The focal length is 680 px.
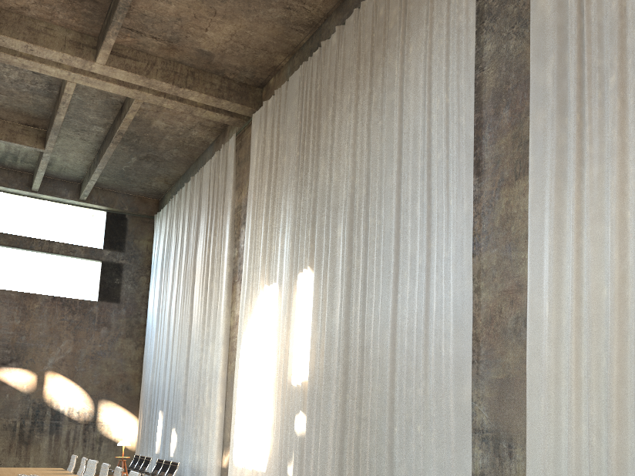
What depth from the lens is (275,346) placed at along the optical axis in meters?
12.7

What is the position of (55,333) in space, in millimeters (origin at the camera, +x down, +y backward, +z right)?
(3048, -21765, -8365)

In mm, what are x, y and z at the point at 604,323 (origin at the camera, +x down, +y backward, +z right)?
(788, -6138, 2665)

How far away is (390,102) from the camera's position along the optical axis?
34.2 ft

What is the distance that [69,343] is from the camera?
71.8ft

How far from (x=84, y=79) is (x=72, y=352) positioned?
10.1m

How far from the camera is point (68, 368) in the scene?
21678mm

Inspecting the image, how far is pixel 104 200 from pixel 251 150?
9390mm

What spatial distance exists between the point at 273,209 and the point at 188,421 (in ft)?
21.1

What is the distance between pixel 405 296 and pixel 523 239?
2.11 meters

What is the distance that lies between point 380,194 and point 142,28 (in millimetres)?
6899

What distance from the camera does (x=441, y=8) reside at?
964 cm

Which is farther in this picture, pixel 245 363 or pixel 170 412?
pixel 170 412

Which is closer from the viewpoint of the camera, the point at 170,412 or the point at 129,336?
the point at 170,412

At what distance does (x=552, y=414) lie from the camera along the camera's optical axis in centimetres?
637

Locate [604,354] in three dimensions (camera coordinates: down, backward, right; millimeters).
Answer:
(1065, -6057, 2647)

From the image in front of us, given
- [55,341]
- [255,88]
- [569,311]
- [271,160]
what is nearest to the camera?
[569,311]

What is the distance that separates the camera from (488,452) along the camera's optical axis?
732 cm

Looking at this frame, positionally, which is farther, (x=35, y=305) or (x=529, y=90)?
(x=35, y=305)

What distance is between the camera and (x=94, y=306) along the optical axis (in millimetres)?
22525

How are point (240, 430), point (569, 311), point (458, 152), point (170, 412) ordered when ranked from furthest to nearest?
point (170, 412) > point (240, 430) > point (458, 152) > point (569, 311)

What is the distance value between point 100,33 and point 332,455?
9.66 metres

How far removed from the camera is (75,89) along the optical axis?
55.4 feet
